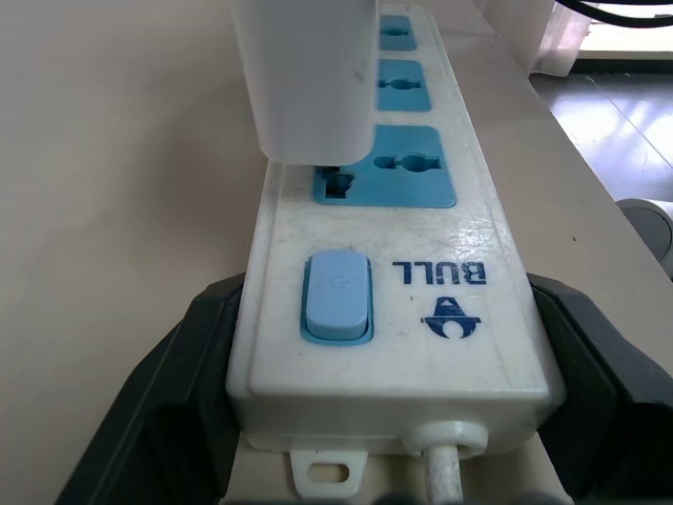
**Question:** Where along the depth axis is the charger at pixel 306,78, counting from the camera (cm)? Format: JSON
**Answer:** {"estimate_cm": 6.8}

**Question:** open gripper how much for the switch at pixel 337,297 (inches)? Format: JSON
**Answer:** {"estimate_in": 0.5}

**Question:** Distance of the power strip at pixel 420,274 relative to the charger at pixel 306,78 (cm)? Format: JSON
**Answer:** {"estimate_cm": 4.2}

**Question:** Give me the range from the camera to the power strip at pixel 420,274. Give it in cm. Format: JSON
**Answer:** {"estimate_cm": 8.3}

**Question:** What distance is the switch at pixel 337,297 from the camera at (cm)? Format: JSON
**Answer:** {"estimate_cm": 7.6}

